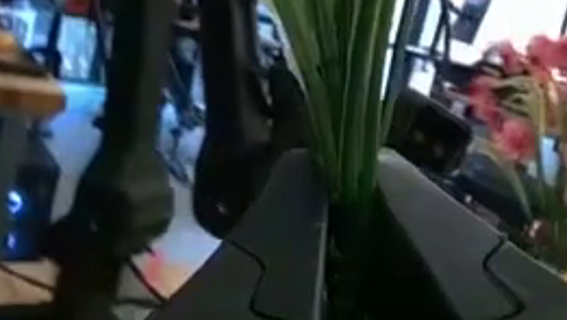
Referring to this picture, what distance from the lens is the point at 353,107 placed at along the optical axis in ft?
0.319

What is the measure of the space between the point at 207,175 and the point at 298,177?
0.435 metres

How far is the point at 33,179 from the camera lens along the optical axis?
1.845 meters

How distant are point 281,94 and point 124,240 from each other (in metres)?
0.186

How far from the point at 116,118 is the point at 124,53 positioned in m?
0.054

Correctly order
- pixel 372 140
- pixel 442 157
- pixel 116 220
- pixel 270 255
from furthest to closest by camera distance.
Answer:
pixel 116 220, pixel 442 157, pixel 372 140, pixel 270 255

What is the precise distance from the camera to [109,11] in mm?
586

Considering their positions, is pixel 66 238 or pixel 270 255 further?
pixel 66 238

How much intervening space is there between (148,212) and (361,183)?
1.680 ft

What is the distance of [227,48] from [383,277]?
448mm

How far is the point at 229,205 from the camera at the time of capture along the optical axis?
51.6cm

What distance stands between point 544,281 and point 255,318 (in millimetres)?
28

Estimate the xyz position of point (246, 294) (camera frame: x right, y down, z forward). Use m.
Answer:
(-0.003, 0.012, 0.065)

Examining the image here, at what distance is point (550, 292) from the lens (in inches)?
2.61

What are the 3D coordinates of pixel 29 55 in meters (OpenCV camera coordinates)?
(-0.623, -0.257, 1.713)

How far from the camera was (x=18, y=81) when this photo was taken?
154.2cm

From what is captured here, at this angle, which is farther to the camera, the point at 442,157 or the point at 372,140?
the point at 442,157

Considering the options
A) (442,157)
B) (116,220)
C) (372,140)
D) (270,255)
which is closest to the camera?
(270,255)

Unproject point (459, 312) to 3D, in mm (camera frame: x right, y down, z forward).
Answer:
(16, 13, 64)

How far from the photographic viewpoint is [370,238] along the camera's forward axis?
92mm

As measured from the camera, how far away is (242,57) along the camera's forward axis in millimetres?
522

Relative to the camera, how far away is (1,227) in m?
1.704
